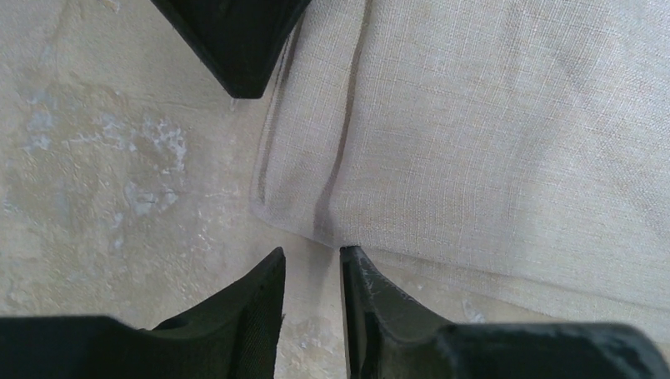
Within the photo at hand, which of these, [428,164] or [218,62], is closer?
[218,62]

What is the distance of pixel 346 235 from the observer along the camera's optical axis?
0.553 feet

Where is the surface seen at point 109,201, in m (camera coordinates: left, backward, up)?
(0.106, -0.167, -0.006)

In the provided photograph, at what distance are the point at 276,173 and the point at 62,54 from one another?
0.342 feet

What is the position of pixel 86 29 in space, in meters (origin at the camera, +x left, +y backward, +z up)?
(0.106, -0.152, 0.068)

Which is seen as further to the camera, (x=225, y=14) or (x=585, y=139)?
(x=585, y=139)

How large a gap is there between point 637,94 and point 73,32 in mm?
242

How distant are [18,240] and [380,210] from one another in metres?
0.175

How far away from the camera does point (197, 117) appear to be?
15.9cm

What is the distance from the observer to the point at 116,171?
0.164 m

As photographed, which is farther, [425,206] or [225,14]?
[425,206]

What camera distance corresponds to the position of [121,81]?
0.156 metres

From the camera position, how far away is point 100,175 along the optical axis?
0.165 metres

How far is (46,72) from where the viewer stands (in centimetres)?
15.6

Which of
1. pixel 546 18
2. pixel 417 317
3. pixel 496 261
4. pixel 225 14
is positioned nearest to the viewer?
pixel 417 317

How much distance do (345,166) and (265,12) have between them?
0.073 meters

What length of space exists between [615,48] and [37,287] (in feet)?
0.947

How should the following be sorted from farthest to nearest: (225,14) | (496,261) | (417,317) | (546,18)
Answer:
(496,261), (546,18), (225,14), (417,317)

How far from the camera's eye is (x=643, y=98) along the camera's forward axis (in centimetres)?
15.2

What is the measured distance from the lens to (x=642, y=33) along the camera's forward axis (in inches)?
5.77

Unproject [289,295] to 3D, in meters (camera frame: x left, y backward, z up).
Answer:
(0.022, -0.176, -0.052)

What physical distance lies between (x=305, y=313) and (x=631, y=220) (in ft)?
0.528

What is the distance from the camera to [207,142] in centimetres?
16.1
